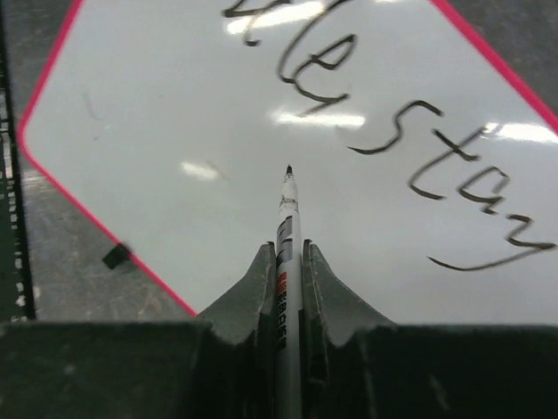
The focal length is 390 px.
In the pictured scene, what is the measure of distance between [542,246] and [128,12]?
31.0 centimetres

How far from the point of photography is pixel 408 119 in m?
0.23

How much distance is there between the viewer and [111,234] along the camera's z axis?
34.3cm

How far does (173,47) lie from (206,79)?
0.103 ft

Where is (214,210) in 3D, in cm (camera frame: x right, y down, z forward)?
(-4.9, 0.1, 29.8)

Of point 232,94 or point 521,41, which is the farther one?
point 521,41

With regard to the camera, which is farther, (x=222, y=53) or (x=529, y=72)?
(x=529, y=72)

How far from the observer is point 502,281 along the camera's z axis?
241 millimetres

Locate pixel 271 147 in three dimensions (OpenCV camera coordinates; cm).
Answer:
(-0.5, -4.2, 26.4)

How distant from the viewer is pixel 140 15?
264 mm

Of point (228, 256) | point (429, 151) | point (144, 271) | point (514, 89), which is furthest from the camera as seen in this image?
point (144, 271)

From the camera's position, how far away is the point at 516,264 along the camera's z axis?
234 mm

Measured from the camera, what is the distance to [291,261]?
11.7 cm

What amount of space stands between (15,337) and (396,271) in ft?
0.83

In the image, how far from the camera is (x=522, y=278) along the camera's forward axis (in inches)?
9.28

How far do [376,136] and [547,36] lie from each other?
0.41 meters

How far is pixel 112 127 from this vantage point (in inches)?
11.94

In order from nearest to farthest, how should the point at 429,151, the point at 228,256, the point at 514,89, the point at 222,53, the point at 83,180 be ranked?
the point at 514,89 < the point at 429,151 < the point at 222,53 < the point at 228,256 < the point at 83,180

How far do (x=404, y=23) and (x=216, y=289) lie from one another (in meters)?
0.24

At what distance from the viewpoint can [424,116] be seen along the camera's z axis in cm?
22.4

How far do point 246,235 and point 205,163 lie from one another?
0.06m

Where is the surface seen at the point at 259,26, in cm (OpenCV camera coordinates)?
(-1.2, -11.4, 24.0)

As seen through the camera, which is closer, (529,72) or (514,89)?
(514,89)
